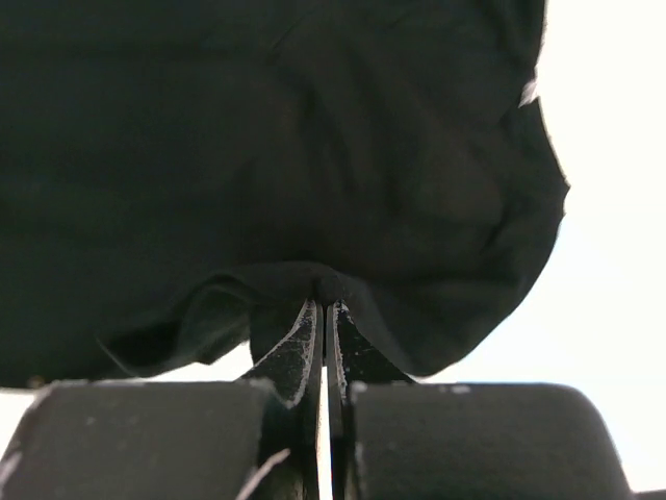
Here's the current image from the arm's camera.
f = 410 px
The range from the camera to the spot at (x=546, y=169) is three hundred nine millimetres.
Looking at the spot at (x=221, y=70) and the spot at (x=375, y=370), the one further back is the spot at (x=221, y=70).
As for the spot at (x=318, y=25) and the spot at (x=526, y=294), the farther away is the spot at (x=526, y=294).
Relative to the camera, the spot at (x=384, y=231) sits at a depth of two hundred eighty-five millimetres.
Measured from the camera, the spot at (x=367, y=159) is two hundred eighty millimetres away.
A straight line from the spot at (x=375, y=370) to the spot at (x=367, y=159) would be two hundred sixteen millimetres long.
